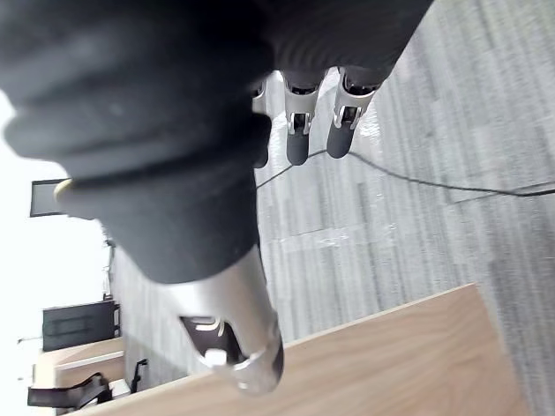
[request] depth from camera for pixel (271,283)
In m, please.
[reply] 1.062 meters.
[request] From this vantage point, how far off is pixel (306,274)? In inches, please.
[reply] 36.4 inches.
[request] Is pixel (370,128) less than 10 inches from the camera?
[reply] Nope.
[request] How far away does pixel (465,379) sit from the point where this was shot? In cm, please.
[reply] 34.9 centimeters.
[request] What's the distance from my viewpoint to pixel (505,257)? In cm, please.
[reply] 52.8 centimeters.
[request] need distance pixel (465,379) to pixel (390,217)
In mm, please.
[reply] 416 millimeters.
